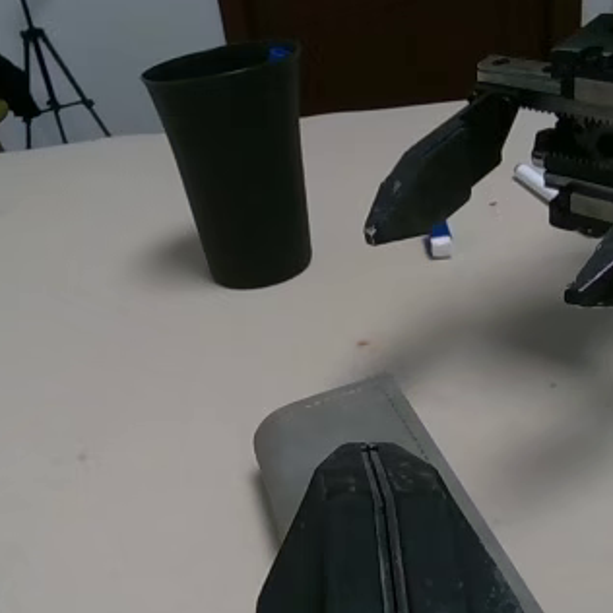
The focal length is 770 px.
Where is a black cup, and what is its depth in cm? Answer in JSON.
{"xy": [225, 99], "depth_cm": 35.6}
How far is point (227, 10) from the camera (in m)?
2.115
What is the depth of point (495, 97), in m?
0.250
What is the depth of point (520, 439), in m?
0.275
